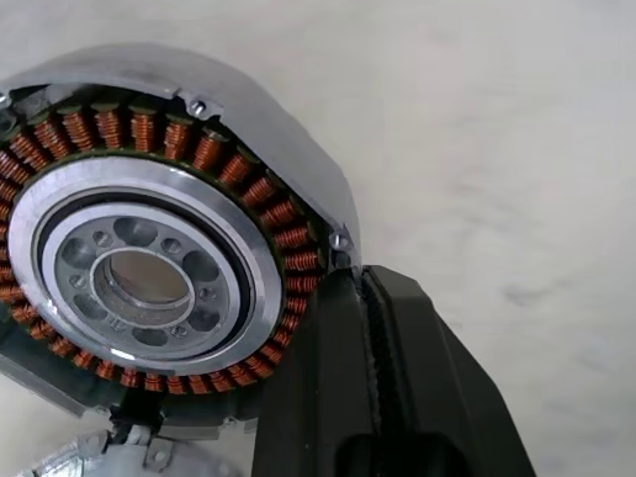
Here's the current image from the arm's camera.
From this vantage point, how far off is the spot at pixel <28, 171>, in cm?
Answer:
9.4 centimeters
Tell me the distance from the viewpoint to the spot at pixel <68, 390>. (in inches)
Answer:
4.8 inches
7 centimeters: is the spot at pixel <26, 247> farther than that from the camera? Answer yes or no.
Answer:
Yes
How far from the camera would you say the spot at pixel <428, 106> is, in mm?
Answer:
109 millimeters
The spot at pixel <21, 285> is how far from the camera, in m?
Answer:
0.107 meters
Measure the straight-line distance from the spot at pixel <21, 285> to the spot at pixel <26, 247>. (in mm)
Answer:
11 millimeters
